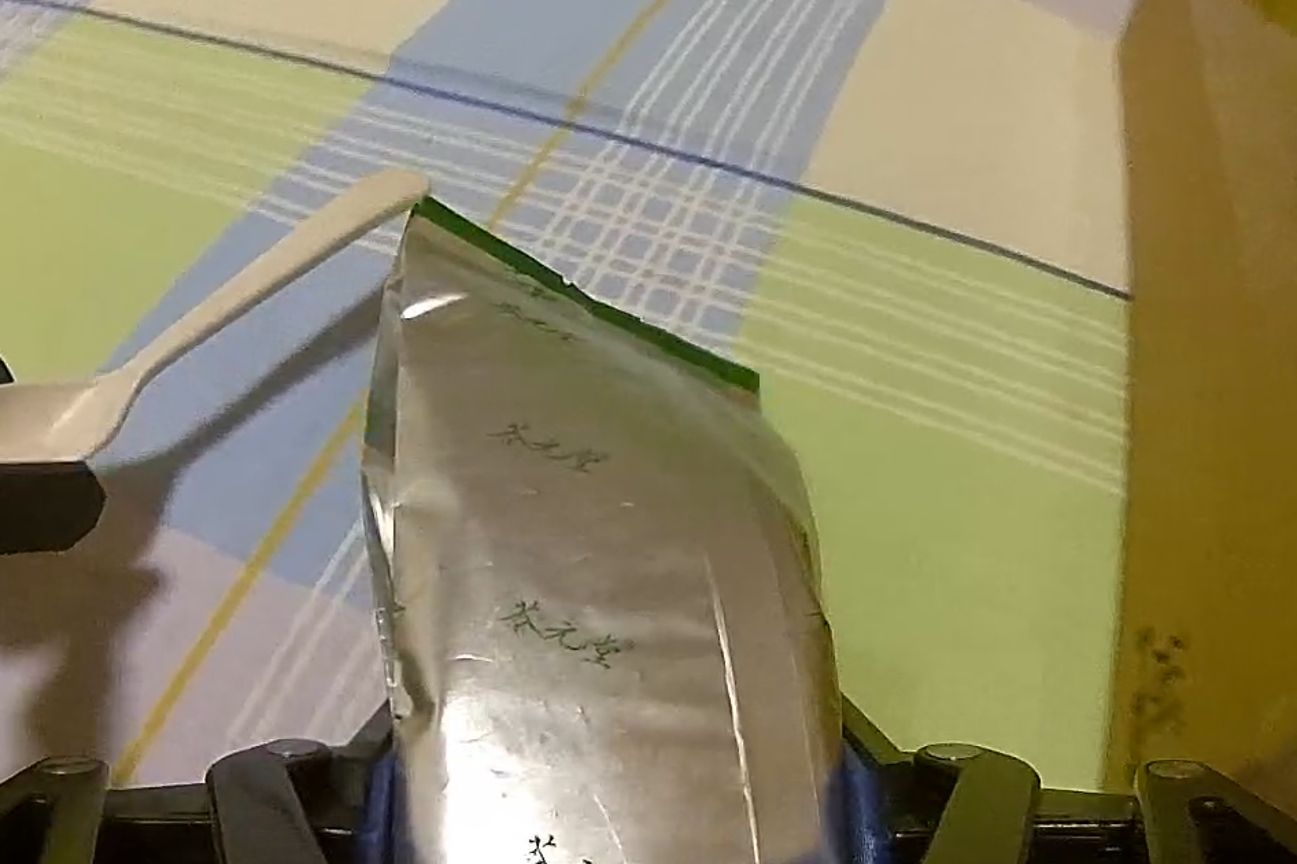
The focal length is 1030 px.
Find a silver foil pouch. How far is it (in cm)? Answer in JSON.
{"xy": [610, 664], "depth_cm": 11.3}
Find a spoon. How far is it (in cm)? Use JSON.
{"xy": [8, 423], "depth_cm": 18.6}
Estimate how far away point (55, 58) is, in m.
0.325
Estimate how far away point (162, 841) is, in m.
0.080
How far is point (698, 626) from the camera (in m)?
0.117
